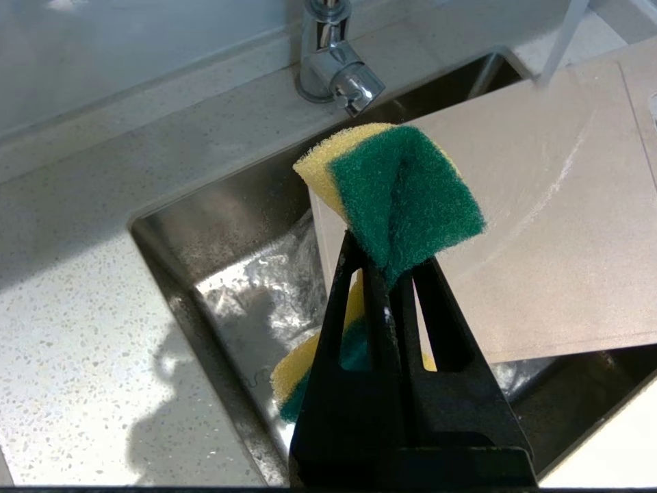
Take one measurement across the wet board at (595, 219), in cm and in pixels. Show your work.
Real span: about 23.8 cm
Edges: (552, 80), (634, 345)
Span in the image = sqrt((634 - 552)^2 + (345 - 80)^2) = 277 px
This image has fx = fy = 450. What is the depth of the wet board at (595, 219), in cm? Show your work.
Depth = focal length * real span / span in the image = 450 * 23.8 / 277 = 38.7 cm
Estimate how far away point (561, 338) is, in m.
0.36
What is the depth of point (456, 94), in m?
0.62
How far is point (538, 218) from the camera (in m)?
0.39
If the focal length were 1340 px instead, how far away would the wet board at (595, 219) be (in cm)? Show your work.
Depth = focal length * real span / span in the image = 1340 * 23.8 / 277 = 115.1 cm
